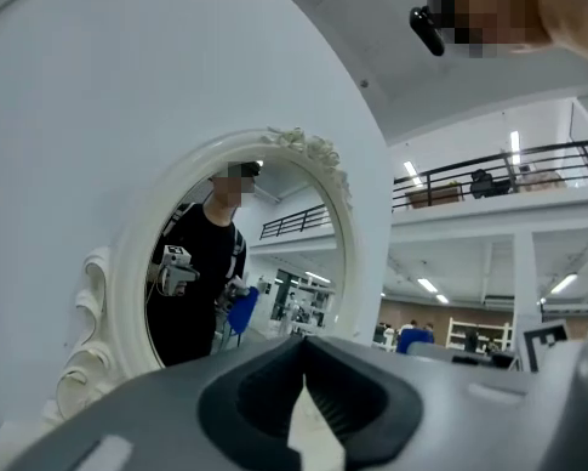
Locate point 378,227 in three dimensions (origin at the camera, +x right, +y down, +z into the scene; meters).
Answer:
(0.344, -0.034, 0.701)

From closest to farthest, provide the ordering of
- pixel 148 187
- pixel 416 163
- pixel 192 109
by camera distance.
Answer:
pixel 148 187 → pixel 192 109 → pixel 416 163

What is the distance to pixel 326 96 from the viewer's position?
0.59m

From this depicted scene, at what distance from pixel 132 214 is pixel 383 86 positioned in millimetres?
4887

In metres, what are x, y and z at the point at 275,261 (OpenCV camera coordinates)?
(-0.436, 0.623, 4.323)

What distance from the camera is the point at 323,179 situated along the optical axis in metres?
0.47

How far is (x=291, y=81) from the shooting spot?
18.93 inches

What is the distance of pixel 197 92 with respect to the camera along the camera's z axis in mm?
310

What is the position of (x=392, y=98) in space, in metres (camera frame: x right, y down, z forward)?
(2.175, -3.115, 3.306)

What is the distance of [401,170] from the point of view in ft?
14.52

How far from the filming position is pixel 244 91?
0.38m

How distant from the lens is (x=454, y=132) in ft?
9.37

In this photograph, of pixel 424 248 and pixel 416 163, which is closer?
pixel 424 248

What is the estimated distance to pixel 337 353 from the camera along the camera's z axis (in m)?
0.08

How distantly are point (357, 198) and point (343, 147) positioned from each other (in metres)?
0.19

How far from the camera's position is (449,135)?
296.0 centimetres

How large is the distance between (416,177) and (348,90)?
2913 mm

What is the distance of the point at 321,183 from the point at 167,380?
1.621 ft

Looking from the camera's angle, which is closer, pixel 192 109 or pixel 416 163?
pixel 192 109

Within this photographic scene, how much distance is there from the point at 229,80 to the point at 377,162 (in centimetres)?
69.3

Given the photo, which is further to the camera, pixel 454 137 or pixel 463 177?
pixel 454 137

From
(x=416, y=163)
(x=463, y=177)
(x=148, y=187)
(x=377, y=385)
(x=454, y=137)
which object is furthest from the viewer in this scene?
(x=416, y=163)

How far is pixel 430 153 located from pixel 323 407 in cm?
517.8
